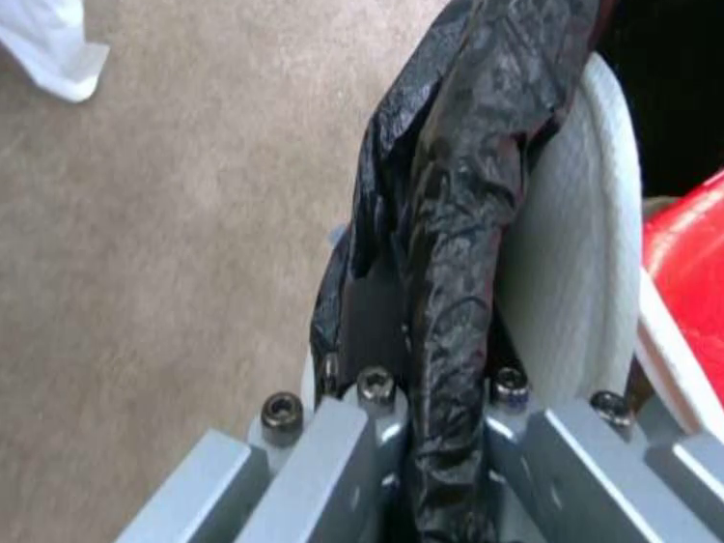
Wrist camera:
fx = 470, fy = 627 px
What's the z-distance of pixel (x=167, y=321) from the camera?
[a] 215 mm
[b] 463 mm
b
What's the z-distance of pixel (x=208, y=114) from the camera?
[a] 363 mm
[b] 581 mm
b
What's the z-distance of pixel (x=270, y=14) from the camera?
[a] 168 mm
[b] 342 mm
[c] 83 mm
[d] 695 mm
d
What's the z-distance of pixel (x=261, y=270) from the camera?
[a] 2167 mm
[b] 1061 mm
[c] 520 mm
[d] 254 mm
c
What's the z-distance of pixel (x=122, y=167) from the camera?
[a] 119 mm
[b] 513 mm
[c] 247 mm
b
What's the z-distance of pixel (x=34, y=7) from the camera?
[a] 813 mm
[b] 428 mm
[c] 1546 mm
b
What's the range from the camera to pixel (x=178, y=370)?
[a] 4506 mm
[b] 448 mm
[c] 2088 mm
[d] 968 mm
b
